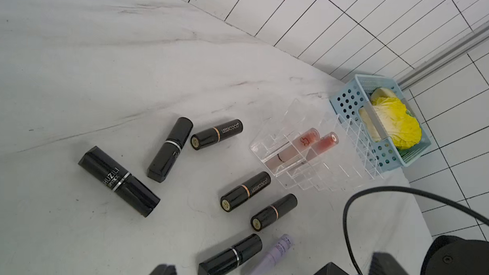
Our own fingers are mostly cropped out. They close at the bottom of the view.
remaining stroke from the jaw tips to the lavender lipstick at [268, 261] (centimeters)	14.7
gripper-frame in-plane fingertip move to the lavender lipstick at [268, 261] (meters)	right: 0.012, then down: 0.189
